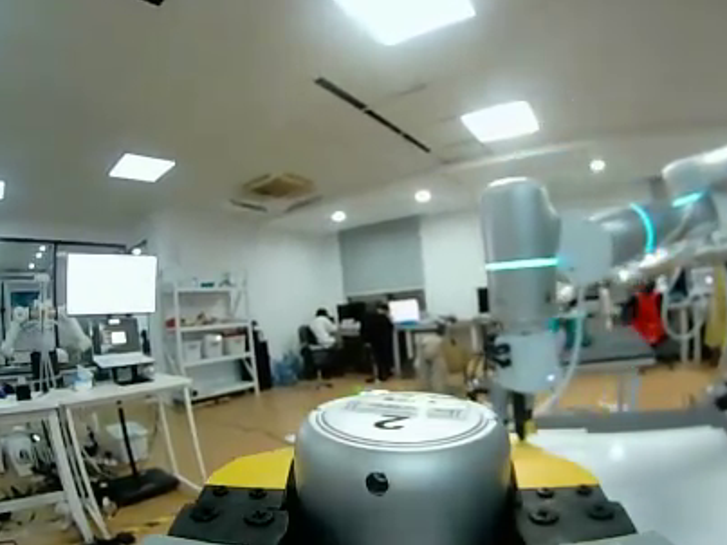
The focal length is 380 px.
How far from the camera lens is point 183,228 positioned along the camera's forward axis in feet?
15.657

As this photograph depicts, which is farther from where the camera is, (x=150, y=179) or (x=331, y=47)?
(x=150, y=179)

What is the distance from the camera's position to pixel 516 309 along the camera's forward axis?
0.459 meters

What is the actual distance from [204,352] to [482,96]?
13.696 feet

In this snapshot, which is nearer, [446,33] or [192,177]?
[446,33]

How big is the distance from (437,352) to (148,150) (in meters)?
3.482

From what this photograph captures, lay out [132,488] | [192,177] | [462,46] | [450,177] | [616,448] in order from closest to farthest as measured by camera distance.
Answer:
[616,448], [132,488], [462,46], [192,177], [450,177]

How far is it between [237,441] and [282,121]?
2712 mm

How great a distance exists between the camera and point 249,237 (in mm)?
5598

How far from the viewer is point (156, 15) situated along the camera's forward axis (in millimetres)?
1532

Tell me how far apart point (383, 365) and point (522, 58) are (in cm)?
447.4

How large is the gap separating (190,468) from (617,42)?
13.830ft

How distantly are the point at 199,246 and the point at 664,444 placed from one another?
5304 mm

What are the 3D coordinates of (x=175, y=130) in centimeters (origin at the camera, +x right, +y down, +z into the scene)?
(-162.3, -120.1, 282.6)

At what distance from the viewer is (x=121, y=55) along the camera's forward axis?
1760mm

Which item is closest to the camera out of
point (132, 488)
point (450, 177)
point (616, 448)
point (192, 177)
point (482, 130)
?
point (616, 448)

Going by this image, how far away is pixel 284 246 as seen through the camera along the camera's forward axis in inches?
238.04

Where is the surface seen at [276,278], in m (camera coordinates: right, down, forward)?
(-1.356, 0.092, 5.880)

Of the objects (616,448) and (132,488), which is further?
(132,488)

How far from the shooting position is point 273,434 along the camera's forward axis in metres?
3.137

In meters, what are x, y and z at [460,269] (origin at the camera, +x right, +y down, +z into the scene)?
(1.432, -0.043, 5.517)

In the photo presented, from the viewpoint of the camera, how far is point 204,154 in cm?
338.5

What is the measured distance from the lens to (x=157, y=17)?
5.087ft
